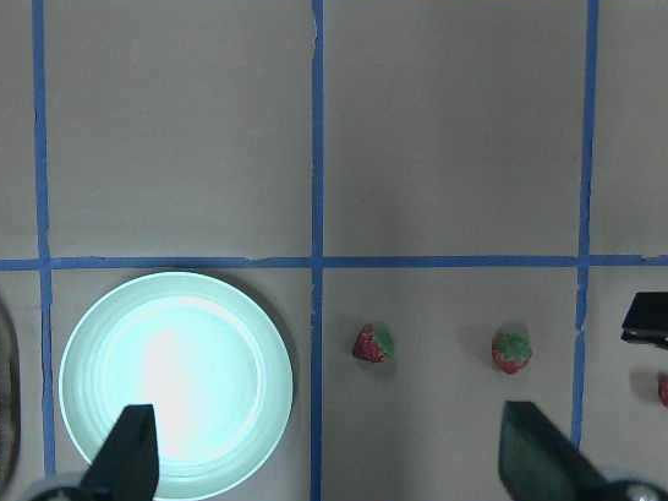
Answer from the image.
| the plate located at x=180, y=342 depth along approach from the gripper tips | 32.8cm |
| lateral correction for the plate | left: 11.1cm |
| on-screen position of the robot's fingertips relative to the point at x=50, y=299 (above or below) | below |
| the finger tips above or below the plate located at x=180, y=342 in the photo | below |
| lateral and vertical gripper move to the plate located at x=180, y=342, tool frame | left: 11.1cm / down: 8.4cm |
